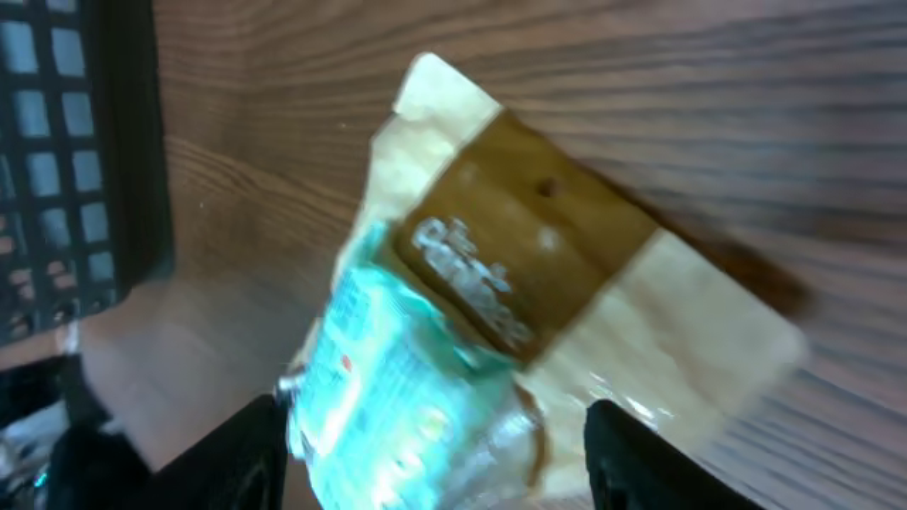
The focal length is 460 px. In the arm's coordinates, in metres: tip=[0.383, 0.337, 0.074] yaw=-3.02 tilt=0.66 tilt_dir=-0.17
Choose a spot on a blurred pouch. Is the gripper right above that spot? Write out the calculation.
Blurred pouch: at (496, 312)
Where the gripper would land: (557, 336)
Error right in the picture ~ -0.020 m
Error up in the picture ~ 0.003 m
Picture right, in the arm's axes = (cos(yaw), sin(yaw)) = (cos(-3.02), sin(-3.02)) = (-0.993, -0.121)
Picture up, in the arm's axes = (-sin(yaw), cos(yaw)) = (0.121, -0.993)
Move = error right * picture right + error up * picture up = -0.020 * (-0.993, -0.121) + 0.003 * (0.121, -0.993) = (0.020, -0.001) m
New position = tip + move = (0.383, 0.337) + (0.020, -0.001) = (0.403, 0.336) m
Length of the move = sqrt(0.020**2 + (-0.001)**2) = 0.02002 m
Lined up (within 0.02 m)? 0.02002 >= 0.02, so no
